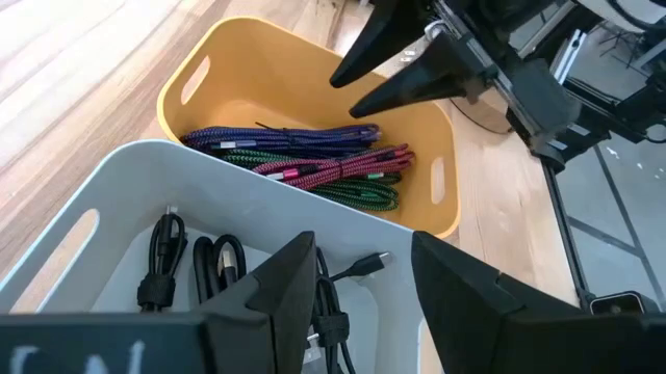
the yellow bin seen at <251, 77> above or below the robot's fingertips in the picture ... above
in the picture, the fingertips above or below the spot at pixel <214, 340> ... above
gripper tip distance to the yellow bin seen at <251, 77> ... 24 cm
